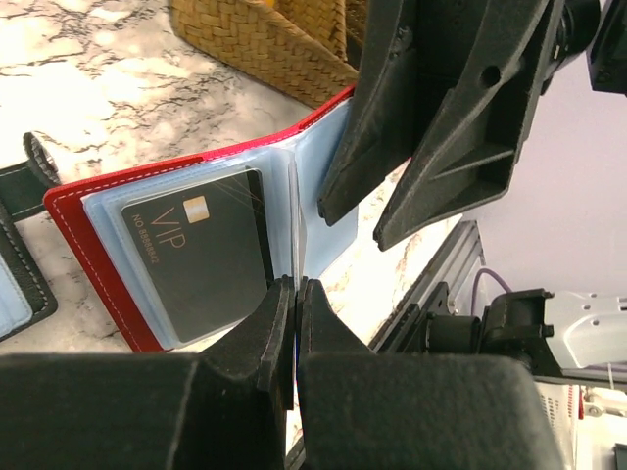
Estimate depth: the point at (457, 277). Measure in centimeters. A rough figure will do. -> approximately 60 centimeters
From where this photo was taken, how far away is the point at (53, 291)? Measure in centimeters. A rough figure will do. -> approximately 17 centimeters
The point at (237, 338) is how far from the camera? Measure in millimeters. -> approximately 87 millimeters
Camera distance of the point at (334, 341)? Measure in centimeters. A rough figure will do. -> approximately 9 centimeters
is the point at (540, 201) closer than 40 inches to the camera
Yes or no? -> yes
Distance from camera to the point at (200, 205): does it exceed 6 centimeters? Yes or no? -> yes
